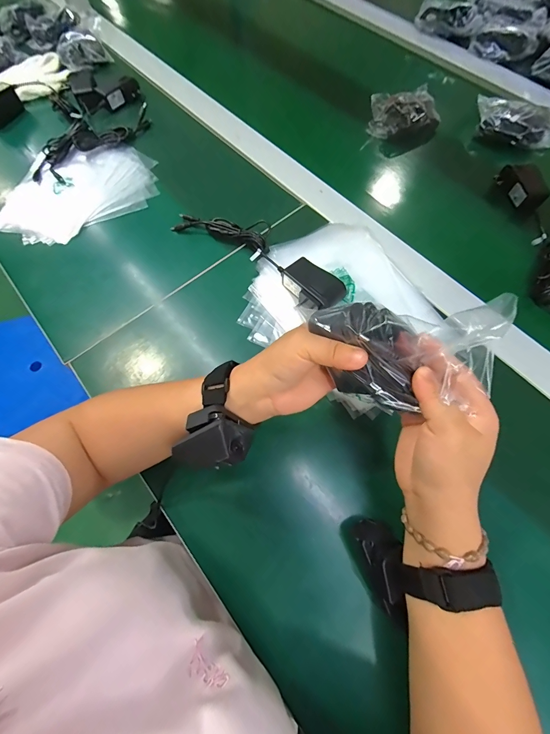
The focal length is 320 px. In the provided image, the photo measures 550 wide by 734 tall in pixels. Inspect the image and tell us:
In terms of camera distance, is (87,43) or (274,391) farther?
(87,43)

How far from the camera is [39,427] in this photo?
285 millimetres

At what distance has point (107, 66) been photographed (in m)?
0.640

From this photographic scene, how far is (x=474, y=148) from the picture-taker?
0.567 meters

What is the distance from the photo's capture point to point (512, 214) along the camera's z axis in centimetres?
50.5

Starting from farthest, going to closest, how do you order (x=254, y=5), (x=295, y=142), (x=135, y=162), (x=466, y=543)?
(x=295, y=142) → (x=254, y=5) → (x=135, y=162) → (x=466, y=543)

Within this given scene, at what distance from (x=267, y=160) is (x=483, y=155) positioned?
0.383 m

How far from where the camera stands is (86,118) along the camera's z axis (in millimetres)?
544

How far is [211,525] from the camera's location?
1.060ft

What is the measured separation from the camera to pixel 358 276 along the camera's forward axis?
408 mm

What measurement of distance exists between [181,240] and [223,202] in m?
0.151

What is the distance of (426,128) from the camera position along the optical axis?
54.5cm

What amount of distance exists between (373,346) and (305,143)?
1479 millimetres

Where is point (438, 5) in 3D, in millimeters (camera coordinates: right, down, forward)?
(320, -707, 623)

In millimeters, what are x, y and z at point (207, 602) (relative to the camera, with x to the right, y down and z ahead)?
(-58, 202, 274)

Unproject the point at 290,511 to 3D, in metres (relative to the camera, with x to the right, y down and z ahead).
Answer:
(0.016, 0.150, 0.329)

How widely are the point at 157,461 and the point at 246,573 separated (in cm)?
13.8

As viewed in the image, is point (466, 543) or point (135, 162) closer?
point (466, 543)

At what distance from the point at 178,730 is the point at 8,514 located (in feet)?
0.493

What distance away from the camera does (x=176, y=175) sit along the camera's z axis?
1.688 feet

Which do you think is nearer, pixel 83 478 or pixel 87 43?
pixel 83 478

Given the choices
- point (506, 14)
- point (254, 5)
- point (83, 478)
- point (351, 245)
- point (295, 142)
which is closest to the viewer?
point (83, 478)

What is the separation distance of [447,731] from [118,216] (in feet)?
2.160
